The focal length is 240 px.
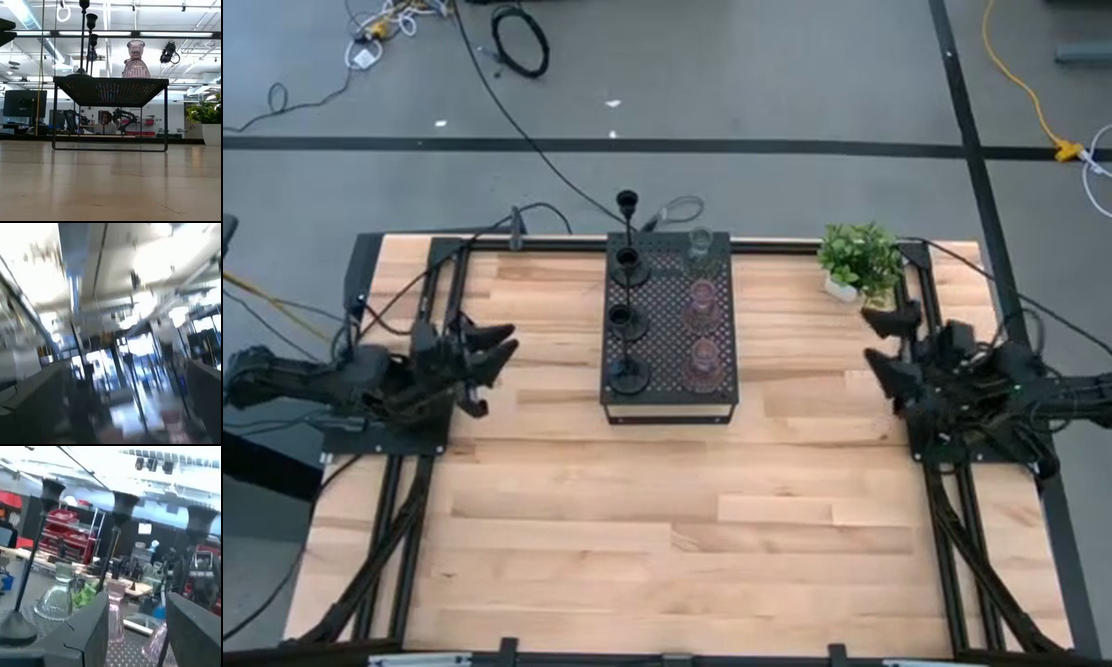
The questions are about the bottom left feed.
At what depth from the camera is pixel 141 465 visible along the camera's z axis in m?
3.583

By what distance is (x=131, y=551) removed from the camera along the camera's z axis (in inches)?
182.26

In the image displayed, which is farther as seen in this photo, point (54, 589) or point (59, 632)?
point (54, 589)

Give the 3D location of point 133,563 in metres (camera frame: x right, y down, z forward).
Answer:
(0.232, 0.073, 2.442)

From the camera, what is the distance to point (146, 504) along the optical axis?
4.406 meters

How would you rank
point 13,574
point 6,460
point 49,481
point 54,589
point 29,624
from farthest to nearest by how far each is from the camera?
point 6,460 → point 13,574 → point 54,589 → point 29,624 → point 49,481

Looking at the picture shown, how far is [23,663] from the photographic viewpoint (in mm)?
35

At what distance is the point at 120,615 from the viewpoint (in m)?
0.398

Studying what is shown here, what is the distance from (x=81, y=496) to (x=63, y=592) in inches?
187.60

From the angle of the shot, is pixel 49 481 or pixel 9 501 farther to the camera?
pixel 9 501

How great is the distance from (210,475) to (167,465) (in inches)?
24.47

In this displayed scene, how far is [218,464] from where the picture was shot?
10.169ft

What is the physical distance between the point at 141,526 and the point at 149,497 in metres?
0.580

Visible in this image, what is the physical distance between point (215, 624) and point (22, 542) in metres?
2.777

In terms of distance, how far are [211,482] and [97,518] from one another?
7.758 ft

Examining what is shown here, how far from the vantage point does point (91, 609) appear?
86mm

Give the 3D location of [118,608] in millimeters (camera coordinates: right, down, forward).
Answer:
(14, 87, 396)

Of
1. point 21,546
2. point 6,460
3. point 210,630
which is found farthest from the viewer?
point 6,460

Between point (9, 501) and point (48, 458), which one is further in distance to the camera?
point (48, 458)

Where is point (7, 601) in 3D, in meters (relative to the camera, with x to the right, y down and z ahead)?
(-1.314, 0.572, 3.065)

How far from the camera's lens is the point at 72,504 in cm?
496.8

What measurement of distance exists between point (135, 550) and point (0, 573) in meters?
2.460

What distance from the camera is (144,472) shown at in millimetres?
3665
